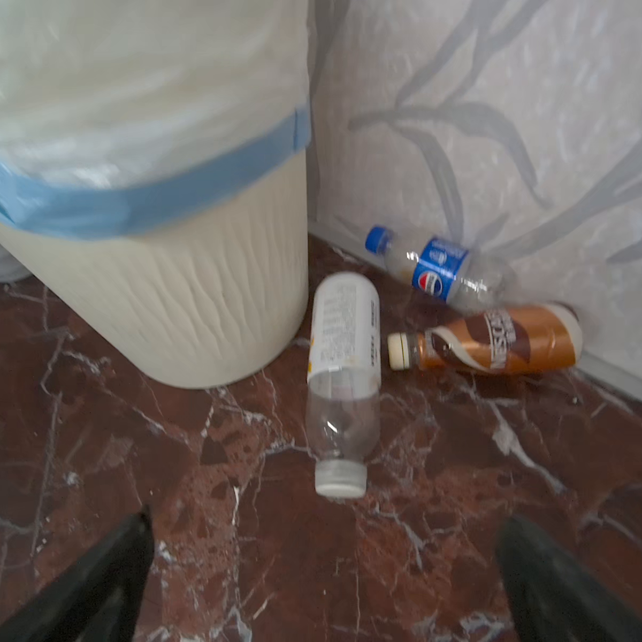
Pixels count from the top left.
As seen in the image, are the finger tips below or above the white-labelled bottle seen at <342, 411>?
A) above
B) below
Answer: B) below
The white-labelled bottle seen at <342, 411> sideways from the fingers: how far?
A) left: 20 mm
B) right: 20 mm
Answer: B) right: 20 mm
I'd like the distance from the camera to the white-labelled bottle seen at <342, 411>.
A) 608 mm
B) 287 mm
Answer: B) 287 mm
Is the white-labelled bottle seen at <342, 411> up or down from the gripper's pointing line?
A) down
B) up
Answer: A) down
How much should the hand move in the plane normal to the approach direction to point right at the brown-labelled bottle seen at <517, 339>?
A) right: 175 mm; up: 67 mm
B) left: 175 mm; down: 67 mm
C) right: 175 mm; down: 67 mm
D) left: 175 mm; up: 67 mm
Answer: C) right: 175 mm; down: 67 mm
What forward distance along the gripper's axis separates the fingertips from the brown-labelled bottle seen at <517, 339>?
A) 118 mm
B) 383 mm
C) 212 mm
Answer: C) 212 mm
